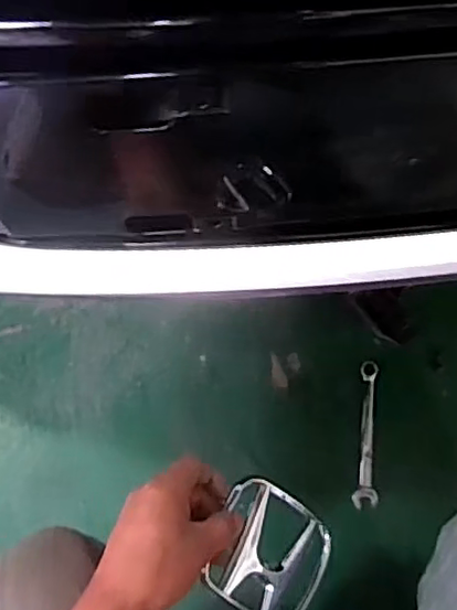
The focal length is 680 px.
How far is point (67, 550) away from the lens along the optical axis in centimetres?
53.6

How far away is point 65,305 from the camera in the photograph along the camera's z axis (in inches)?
36.42

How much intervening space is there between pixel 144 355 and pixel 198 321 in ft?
0.278

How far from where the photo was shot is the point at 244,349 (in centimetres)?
89.7

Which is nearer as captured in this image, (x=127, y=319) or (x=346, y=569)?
(x=346, y=569)

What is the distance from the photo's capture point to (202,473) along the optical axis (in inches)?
20.94

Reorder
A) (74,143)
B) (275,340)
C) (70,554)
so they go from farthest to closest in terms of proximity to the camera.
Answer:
(275,340) > (74,143) > (70,554)

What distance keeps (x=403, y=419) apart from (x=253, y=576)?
377 mm

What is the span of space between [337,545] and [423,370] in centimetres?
24.0

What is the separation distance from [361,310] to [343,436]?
0.161m

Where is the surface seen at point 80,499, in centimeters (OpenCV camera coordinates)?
(-18.2, 23.7, 84.6)

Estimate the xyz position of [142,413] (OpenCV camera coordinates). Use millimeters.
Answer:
(-110, 138, 881)

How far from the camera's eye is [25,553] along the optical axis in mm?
525

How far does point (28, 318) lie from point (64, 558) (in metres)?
0.461

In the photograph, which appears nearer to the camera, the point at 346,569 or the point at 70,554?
the point at 70,554

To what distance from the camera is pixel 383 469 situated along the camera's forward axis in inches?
33.06

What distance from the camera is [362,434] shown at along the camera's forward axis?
2.803ft

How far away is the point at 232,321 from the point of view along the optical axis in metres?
0.903

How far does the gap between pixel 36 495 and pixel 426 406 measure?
19.60 inches

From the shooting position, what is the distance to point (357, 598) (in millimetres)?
803

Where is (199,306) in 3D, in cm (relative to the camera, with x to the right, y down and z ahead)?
(-3.9, 0.0, 91.6)

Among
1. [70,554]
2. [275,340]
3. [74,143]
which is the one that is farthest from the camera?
[275,340]

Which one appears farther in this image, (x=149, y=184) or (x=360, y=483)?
(x=360, y=483)
